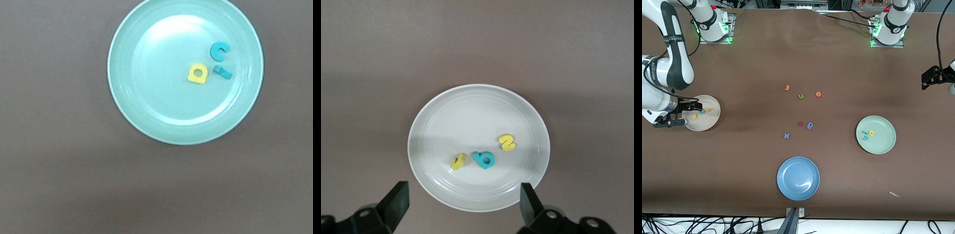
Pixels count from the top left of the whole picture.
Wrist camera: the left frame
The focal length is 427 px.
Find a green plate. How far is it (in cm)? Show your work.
Position in the image: (154, 37)
Endpoints: (107, 67), (264, 67)
Apparent size = 264 - 107 = 157 px
Real size ≈ 19.9 cm
Distance = focal length * real size / apparent size = 427 * 19.9 / 157 = 54.1 cm
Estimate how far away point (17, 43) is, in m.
0.560
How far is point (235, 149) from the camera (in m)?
0.577
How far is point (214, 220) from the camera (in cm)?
58.7
